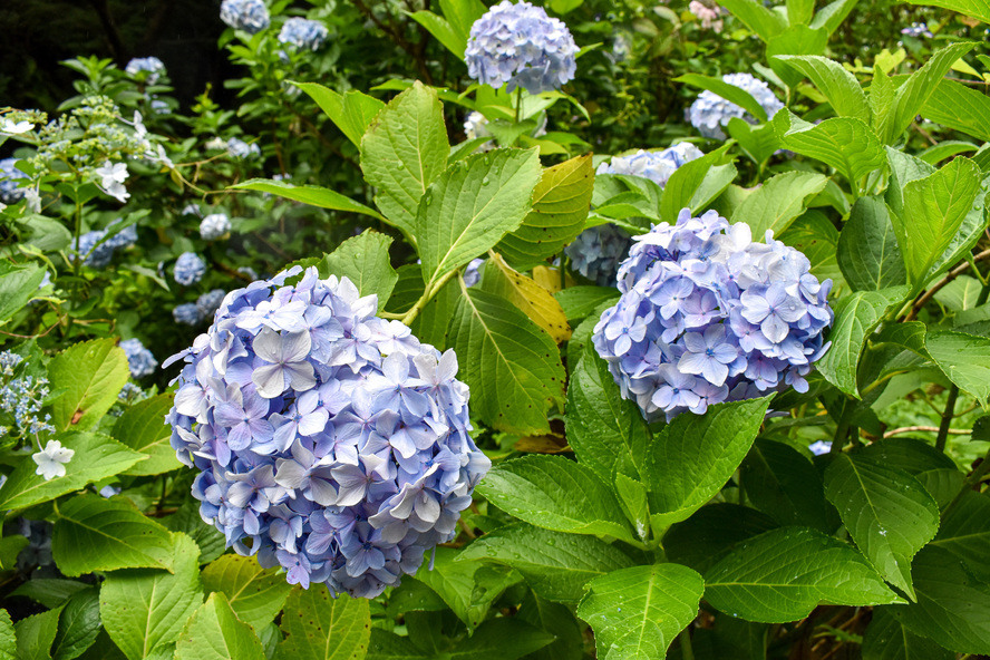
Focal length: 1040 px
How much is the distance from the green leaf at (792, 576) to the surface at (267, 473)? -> Estimated: 32.3 centimetres.
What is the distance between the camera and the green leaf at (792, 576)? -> Close to 63.2 centimetres.
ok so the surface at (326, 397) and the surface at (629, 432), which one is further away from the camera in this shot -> I think the surface at (629, 432).
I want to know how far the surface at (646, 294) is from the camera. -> Close to 68.8 centimetres.
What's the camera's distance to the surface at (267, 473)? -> 61.0 centimetres, roughly.
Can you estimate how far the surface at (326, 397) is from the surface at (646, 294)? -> It's about 22.4 centimetres.
